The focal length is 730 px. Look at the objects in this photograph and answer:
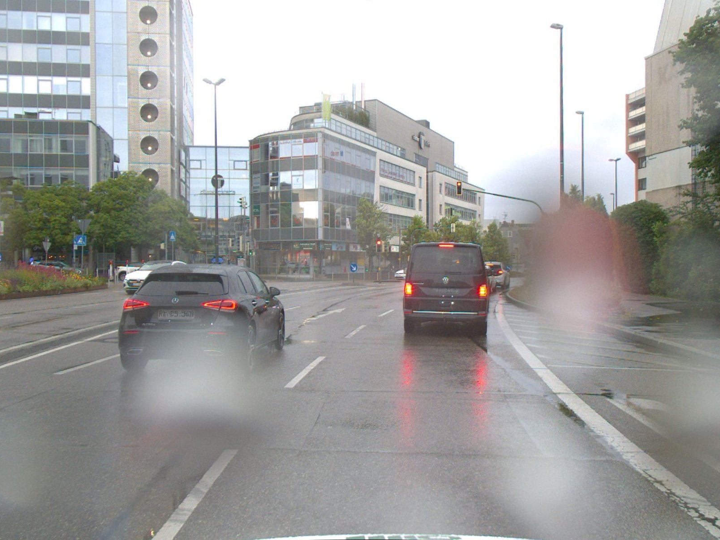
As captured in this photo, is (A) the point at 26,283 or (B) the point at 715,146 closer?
(B) the point at 715,146

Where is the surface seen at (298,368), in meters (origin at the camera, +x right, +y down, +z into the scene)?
(-0.90, 1.36, 10.56)

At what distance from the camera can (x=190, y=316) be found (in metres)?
9.11

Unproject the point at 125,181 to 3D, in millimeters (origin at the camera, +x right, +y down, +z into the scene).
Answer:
(-24518, -8802, 76143)

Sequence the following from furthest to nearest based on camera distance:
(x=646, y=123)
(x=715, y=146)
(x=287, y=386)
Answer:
(x=646, y=123), (x=715, y=146), (x=287, y=386)

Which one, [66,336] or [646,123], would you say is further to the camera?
[646,123]

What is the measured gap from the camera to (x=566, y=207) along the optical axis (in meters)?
23.2

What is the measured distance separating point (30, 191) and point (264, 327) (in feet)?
246

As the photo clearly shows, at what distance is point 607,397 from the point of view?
839 centimetres

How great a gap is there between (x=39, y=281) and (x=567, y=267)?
19997 millimetres

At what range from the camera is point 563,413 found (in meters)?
7.45

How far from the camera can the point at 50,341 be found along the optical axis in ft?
44.1

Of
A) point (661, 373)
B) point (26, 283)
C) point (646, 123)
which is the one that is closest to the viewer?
point (661, 373)

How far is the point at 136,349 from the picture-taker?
29.9 feet

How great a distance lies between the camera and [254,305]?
9.25 m

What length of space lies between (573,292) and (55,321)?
46.7 ft

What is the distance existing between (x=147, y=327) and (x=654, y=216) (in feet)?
92.6

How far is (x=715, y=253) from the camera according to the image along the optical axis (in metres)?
25.1

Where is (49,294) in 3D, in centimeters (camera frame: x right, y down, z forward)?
(-1218, 90, 2856)

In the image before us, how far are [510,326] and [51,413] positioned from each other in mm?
12713

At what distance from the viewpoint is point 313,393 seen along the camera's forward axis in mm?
8313

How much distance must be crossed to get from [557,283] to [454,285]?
9.32 m

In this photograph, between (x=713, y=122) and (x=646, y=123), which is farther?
(x=646, y=123)
